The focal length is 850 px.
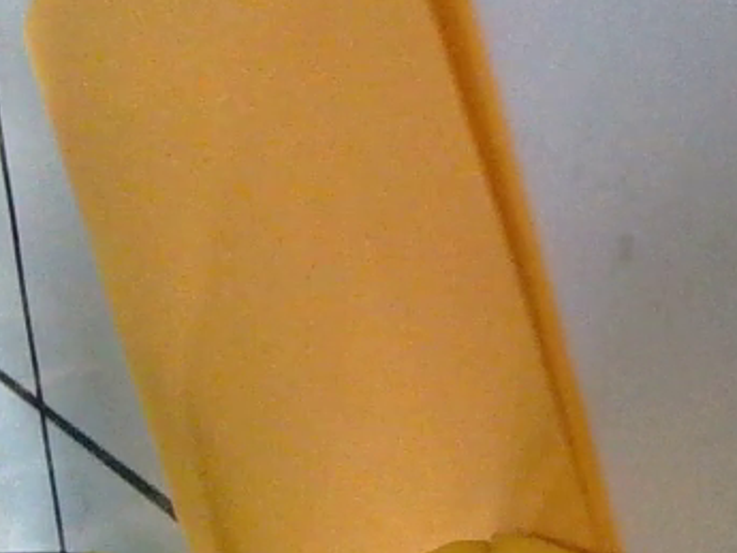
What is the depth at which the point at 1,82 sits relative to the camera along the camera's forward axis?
0.610 feet

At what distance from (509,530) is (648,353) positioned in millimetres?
30

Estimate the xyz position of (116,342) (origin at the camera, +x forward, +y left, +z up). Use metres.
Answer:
(0.167, 0.047, -0.013)

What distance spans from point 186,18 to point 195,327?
1.89 inches

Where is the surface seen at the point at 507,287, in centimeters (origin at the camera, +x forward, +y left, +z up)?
(8.5, -1.4, -0.1)

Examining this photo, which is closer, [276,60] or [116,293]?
[276,60]

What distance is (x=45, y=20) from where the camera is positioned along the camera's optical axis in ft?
0.521

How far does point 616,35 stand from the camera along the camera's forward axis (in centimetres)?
7.0

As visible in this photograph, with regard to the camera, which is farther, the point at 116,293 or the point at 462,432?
the point at 116,293

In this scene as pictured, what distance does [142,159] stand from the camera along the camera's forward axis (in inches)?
5.54

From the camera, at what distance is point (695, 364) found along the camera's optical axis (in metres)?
0.070

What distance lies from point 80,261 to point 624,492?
0.413ft

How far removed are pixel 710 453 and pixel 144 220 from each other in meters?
0.103

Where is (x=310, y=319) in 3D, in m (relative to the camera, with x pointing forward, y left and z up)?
(0.113, 0.007, -0.006)

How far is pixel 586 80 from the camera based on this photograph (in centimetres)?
7.3

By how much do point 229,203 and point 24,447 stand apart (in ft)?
0.448

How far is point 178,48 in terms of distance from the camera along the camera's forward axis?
125mm

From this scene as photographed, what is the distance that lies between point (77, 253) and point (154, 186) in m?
0.041

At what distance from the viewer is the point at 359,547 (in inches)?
4.56

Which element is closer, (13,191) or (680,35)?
(680,35)

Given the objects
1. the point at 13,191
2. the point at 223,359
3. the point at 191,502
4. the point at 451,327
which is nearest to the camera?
the point at 451,327

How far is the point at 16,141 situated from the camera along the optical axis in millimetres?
186

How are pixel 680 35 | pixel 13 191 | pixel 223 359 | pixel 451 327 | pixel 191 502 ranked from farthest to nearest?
pixel 13 191 > pixel 191 502 > pixel 223 359 > pixel 451 327 > pixel 680 35
